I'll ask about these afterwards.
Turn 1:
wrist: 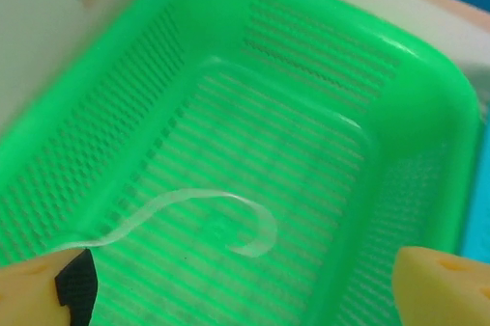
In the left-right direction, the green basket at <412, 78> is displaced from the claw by 13.6cm to the right.
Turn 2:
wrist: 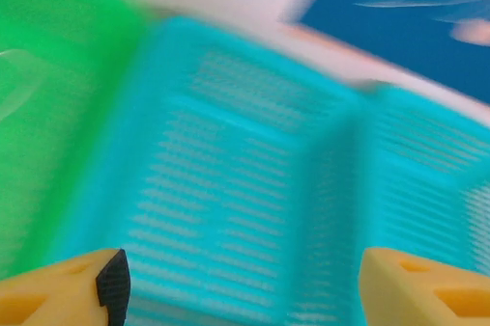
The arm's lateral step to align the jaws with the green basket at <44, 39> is 22.2cm to the left.
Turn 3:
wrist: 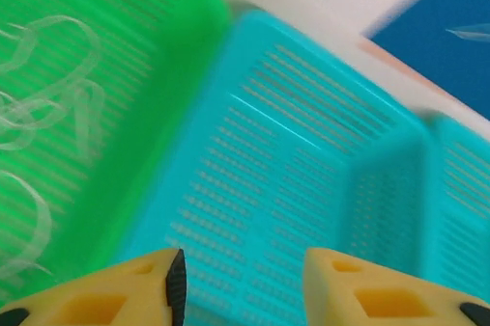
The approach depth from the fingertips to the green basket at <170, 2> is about 33.5cm.
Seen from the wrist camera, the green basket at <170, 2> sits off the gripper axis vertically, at 1.8cm up.
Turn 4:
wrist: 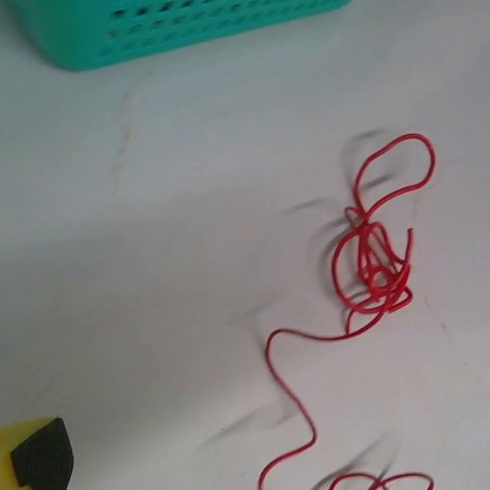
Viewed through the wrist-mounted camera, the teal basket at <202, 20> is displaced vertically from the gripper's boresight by 8.5cm up.
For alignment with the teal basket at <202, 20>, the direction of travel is left.
